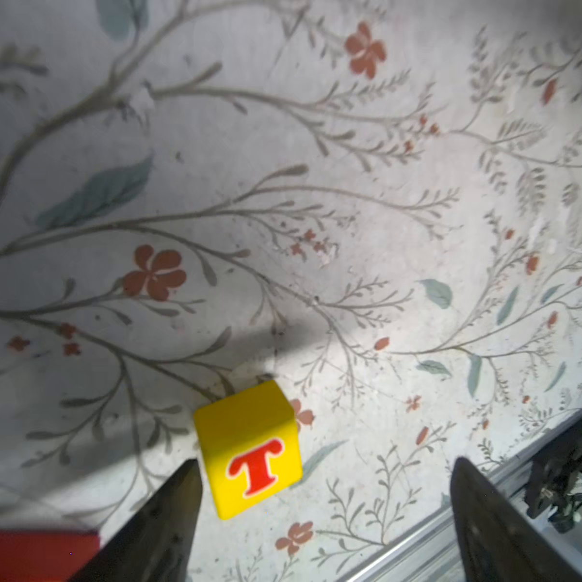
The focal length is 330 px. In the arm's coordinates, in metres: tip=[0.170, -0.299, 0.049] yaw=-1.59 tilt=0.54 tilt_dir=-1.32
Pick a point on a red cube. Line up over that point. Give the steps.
Red cube: pixel (25, 554)
Spot straight below the gripper: (296, 440)
Error right in the image ≈ -0.075 m
Error up in the image ≈ -0.013 m
Image right, in the arm's axes = (cos(yaw), sin(yaw)) = (cos(-1.59), sin(-1.59)) = (-0.019, -1.000)
Image up, in the arm's axes = (-sin(yaw), cos(yaw)) = (1.000, -0.019)
Move = error right · image right + error up · image up = -0.075 · (-0.019, -1.000) + (-0.013) · (1.000, -0.019) = (-0.012, 0.075) m
Target = tip + move = (0.170, -0.299) + (-0.012, 0.075) = (0.158, -0.224) m
Distance to move = √((-0.012)² + 0.075²) = 0.076 m
Lined up to begin with (within 0.02 m)? 0.076 ≥ 0.02, so no
